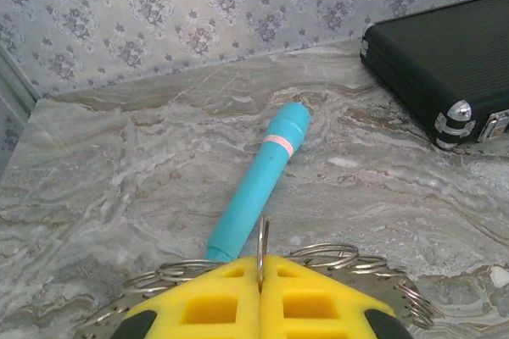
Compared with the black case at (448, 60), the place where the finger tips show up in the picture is lower.
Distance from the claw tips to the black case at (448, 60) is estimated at 15.7 inches.
